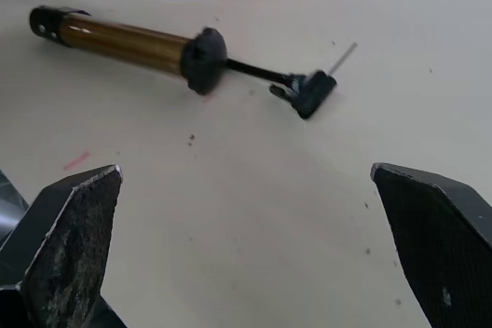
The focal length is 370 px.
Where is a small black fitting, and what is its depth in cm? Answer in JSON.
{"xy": [46, 20], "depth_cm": 30.8}
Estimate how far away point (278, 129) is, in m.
0.234
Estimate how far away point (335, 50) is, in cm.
28.1
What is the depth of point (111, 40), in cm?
28.6
